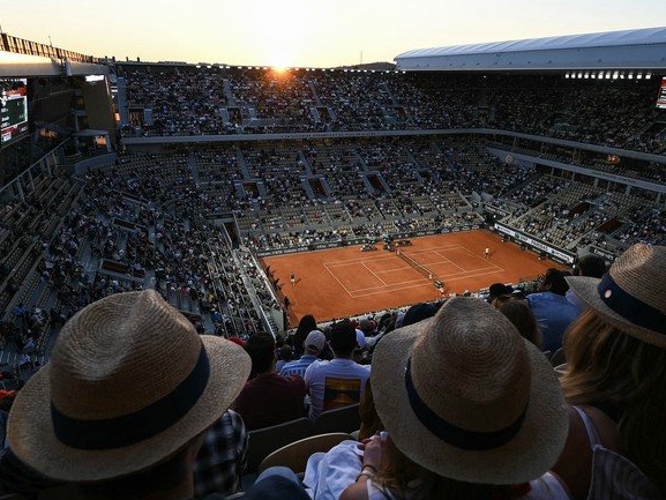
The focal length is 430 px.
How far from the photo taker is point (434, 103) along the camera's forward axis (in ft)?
170

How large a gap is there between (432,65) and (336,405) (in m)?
52.0

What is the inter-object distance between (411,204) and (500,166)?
547 inches

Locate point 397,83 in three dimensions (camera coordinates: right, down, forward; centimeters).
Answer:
(817, -2084, 5365)

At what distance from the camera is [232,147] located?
140ft

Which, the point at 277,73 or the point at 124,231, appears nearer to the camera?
the point at 124,231

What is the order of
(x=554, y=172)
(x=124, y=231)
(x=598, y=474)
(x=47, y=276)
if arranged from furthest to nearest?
1. (x=554, y=172)
2. (x=124, y=231)
3. (x=47, y=276)
4. (x=598, y=474)

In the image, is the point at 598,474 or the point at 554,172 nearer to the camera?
the point at 598,474

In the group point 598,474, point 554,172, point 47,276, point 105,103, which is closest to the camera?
point 598,474

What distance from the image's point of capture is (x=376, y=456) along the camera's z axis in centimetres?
206

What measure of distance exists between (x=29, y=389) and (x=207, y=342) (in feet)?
2.73

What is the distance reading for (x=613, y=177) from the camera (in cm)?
3580

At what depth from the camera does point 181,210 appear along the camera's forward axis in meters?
32.8

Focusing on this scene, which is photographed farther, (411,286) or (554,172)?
(554,172)

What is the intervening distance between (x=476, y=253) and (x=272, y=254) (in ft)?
52.9

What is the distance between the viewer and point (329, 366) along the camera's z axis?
4.87 meters

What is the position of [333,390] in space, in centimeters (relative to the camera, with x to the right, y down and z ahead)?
(1, 157, 479)

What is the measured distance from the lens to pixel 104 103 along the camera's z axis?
34.8 meters

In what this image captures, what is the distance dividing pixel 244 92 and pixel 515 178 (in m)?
29.7

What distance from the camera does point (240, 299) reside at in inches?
944

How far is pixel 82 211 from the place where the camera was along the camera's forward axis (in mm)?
25140

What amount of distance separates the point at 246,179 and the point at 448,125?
24.6m

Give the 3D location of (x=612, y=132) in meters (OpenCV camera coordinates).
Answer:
(25.71, -10.83, 38.36)
